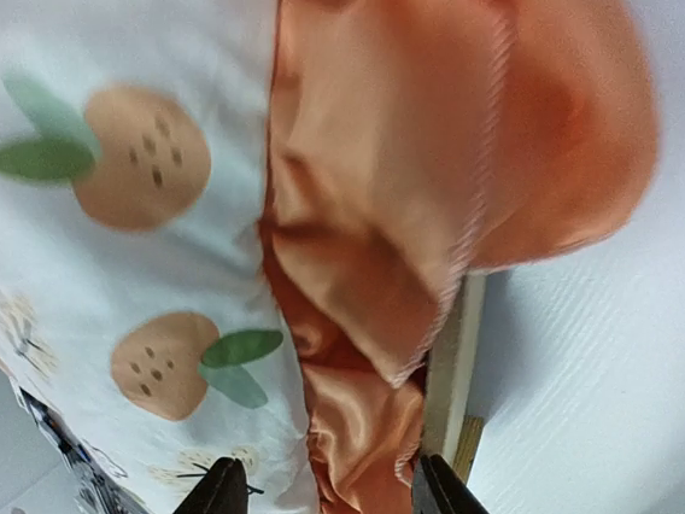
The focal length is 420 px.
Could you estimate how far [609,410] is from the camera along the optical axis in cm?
20.7

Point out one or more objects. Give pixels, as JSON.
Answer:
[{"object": "ruffle", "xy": [546, 109]}]

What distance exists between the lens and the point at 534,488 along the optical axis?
0.815ft

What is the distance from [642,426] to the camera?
0.199m

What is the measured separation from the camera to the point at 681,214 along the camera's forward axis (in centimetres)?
15.9

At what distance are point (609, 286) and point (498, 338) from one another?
0.233 feet

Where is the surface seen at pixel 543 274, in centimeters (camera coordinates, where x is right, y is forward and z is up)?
(10.7, 20.3, -0.9)

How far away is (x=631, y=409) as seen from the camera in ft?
0.656

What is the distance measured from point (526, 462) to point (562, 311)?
120 millimetres

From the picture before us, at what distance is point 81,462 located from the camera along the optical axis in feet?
2.271

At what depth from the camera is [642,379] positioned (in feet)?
0.631

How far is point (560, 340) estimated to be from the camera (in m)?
0.210

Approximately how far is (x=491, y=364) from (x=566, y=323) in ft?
0.173

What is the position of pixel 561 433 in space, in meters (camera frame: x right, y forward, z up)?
(0.143, 0.227, -0.113)
